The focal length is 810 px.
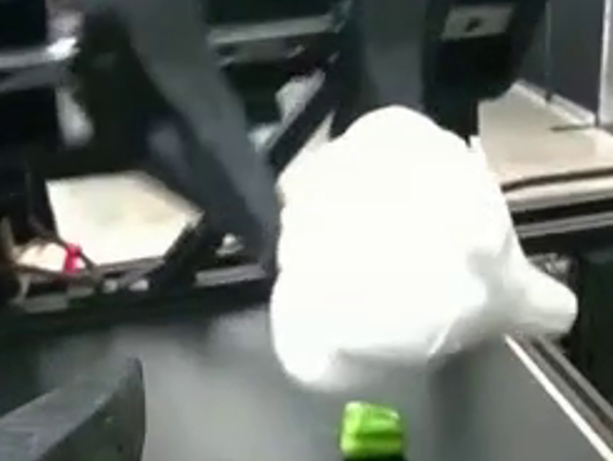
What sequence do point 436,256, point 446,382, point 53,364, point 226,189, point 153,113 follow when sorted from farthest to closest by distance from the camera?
point 53,364
point 446,382
point 153,113
point 226,189
point 436,256

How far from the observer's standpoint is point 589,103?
13.936 ft

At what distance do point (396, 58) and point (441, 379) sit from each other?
32.1 cm

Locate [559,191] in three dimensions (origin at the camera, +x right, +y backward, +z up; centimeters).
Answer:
(23.8, -75.6, 3.6)

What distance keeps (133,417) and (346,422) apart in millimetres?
339

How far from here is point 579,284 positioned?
67.8 centimetres

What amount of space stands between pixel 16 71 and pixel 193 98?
5.0 centimetres

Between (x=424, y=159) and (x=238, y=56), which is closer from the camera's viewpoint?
(x=424, y=159)

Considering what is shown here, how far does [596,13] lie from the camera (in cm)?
405.9

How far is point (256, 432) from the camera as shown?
464 millimetres

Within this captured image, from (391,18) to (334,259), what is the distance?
0.094m

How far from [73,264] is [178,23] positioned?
0.475 m

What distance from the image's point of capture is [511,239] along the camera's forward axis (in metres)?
0.160

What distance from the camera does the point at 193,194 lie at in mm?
205

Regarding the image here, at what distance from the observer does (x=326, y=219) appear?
153 millimetres

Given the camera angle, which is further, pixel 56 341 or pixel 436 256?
pixel 56 341

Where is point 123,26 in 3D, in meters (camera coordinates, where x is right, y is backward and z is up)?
(-0.043, -0.196, 0.049)

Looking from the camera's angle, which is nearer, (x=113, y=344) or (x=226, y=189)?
(x=226, y=189)

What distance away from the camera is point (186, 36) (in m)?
0.200

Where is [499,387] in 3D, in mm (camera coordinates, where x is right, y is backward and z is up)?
(118, -489, -96)

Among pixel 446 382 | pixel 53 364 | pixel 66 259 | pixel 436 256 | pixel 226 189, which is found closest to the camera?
pixel 436 256

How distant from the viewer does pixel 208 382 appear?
517 millimetres

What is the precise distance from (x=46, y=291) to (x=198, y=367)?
16.8 cm
